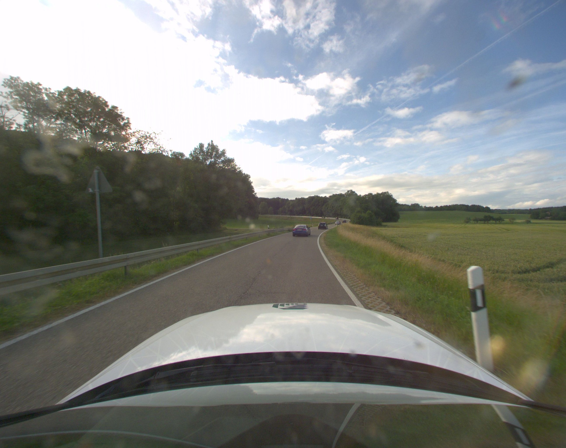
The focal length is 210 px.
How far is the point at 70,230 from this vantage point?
98.0 feet

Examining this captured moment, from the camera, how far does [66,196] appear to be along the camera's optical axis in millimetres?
32550

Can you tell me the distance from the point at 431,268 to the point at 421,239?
32.9 metres

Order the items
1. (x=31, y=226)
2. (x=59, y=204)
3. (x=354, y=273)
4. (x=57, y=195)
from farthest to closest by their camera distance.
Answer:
(x=57, y=195), (x=59, y=204), (x=31, y=226), (x=354, y=273)

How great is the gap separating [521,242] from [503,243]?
18.3ft

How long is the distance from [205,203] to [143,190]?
1095 centimetres

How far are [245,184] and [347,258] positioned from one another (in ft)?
138

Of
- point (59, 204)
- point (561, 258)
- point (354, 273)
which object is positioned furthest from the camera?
point (59, 204)

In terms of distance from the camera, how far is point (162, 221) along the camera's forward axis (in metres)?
41.4

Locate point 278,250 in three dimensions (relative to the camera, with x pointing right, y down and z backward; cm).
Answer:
(-47, 153, -1180)

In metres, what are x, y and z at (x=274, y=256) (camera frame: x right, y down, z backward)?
(-0.60, 1.53, -9.86)

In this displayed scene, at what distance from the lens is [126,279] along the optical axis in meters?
5.53

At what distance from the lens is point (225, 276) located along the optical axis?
6.05 metres

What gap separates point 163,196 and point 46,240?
47.9ft

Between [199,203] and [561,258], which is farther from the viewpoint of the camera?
[199,203]

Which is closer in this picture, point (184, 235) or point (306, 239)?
point (306, 239)

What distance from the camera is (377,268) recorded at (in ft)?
22.3

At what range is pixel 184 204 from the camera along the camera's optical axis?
41.8 meters

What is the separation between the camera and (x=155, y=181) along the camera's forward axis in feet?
121

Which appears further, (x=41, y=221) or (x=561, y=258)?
(x=41, y=221)

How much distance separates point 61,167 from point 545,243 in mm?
72457

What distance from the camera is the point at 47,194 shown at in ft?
92.8

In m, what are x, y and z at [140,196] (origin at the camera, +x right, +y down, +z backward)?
(-24.10, -4.31, -34.74)
